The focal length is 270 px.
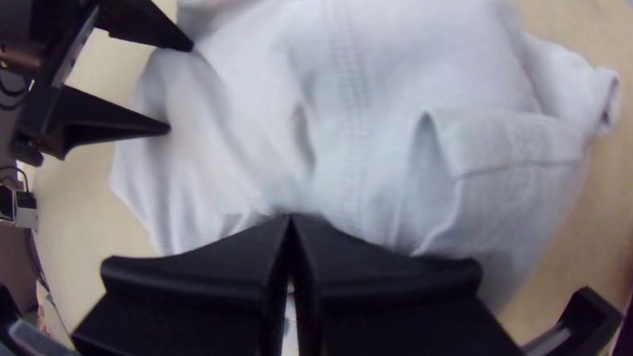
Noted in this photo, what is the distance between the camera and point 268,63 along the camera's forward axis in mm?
135

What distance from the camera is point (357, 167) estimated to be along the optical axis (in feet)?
0.368

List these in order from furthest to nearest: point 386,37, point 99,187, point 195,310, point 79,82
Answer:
point 79,82 → point 99,187 → point 386,37 → point 195,310

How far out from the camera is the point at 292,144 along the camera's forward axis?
12.4 centimetres

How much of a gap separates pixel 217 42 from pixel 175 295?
16.5 cm

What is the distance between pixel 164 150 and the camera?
162mm

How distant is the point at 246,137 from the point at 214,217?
49 millimetres

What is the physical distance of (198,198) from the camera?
0.488 ft

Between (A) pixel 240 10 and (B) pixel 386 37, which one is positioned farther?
(A) pixel 240 10

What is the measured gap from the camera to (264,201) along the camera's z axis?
131mm

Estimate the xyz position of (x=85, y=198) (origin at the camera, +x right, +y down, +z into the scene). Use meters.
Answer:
(-0.275, 0.034, 0.239)

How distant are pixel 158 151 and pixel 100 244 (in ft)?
0.543

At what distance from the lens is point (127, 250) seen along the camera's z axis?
19.9 cm

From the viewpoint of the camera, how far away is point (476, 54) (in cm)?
9.8

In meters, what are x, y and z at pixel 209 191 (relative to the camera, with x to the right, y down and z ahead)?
(-0.060, 0.008, 0.146)

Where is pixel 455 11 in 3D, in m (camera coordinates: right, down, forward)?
(0.073, -0.081, 0.106)

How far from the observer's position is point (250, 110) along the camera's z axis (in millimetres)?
138

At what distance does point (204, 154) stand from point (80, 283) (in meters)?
0.315

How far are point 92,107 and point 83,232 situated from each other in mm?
232

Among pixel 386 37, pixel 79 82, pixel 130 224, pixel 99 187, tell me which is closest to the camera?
pixel 386 37

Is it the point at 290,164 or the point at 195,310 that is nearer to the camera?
the point at 195,310

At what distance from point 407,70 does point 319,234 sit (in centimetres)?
8.2

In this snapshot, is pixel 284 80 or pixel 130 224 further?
pixel 130 224
